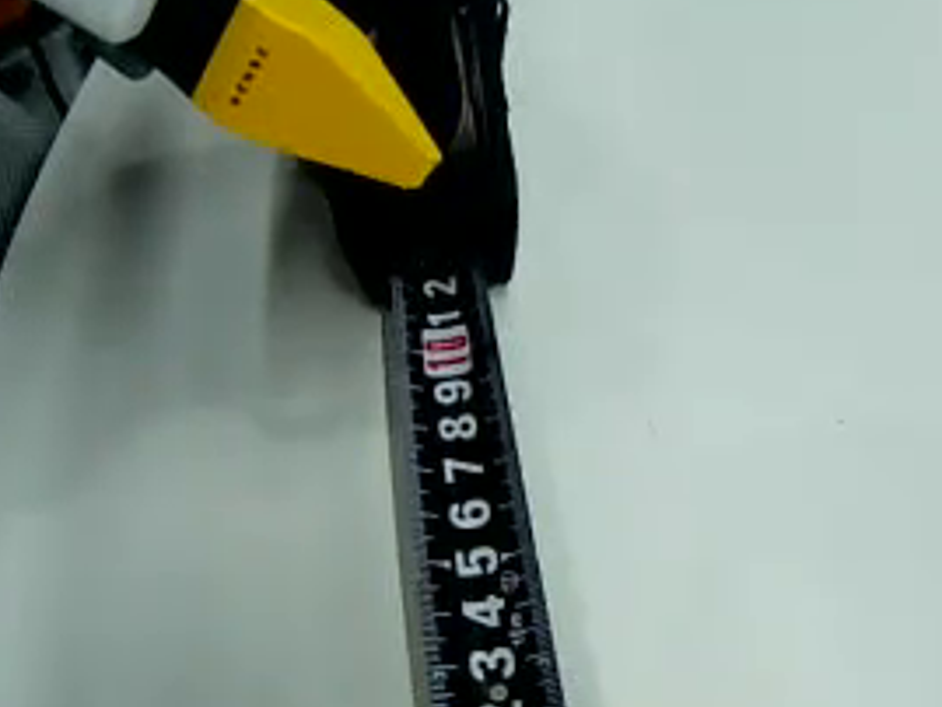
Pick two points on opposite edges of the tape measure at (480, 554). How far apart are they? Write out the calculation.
True span: about 2.3 cm
Edge pixels: (407, 568), (531, 545)
Span in the image = sqrt((531 - 407)^2 + (568 - 545)^2) = 126 px
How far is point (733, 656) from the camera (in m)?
0.14
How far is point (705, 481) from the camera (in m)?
0.16
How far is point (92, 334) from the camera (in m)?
0.20
